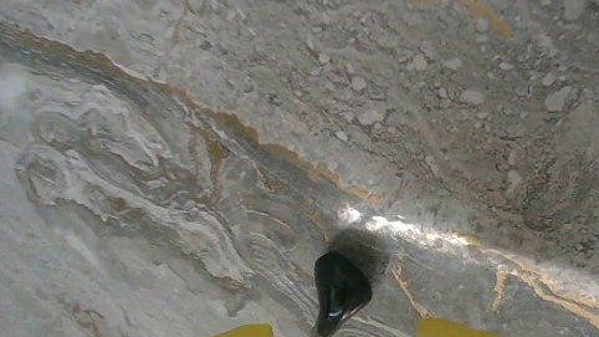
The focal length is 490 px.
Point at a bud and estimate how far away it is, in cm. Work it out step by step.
Pixel: (341, 294)
Opposite edges: (319, 294), (372, 293)
Size in the image = √((372 - 319)² + (294 - 293)²) = 53 px
Real size ≈ 1.3 cm
Distance from the camera = focal length · real size / size in the image = 490 · 1.3 / 53 = 12.0 cm
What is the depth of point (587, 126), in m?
0.090
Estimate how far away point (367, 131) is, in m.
0.110
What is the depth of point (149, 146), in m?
0.143
